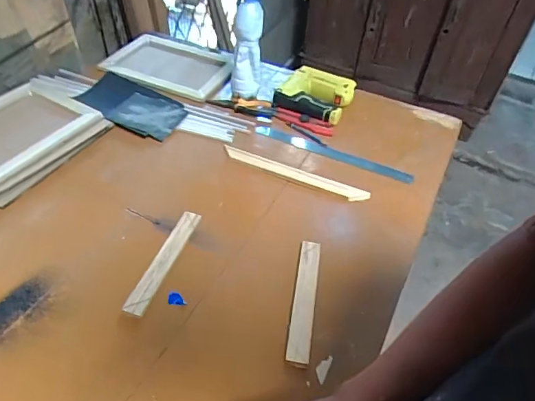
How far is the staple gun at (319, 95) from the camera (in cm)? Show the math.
Edge pixels: (282, 83), (348, 105)
Physical size ≈ 15.5 cm
Size in the image = √((348 - 282)² + (105 - 83)²) = 70 px
Focal length ≈ 440 px
Distance from the camera = focal length · physical size / size in the image = 440 · 15.5 / 70 = 97.4 cm
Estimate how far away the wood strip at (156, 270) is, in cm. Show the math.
Edge pixels: (192, 212), (130, 314)
Physical size ≈ 18.4 cm
Size in the image = √((192 - 130)² + (314 - 212)²) = 119 px
Distance from the camera = focal length · physical size / size in the image = 440 · 18.4 / 119 = 68.0 cm
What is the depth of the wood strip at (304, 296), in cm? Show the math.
Edge pixels: (309, 241), (296, 365)
Physical size ≈ 18.4 cm
Size in the image = √((309 - 296)² + (365 - 241)²) = 125 px
Distance from the camera = focal length · physical size / size in the image = 440 · 18.4 / 125 = 64.8 cm
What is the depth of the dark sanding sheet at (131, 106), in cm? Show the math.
Edge pixels: (91, 87), (176, 127)
Physical size ≈ 20.3 cm
Size in the image = √((176 - 91)² + (127 - 87)²) = 94 px
Distance from the camera = focal length · physical size / size in the image = 440 · 20.3 / 94 = 95.0 cm
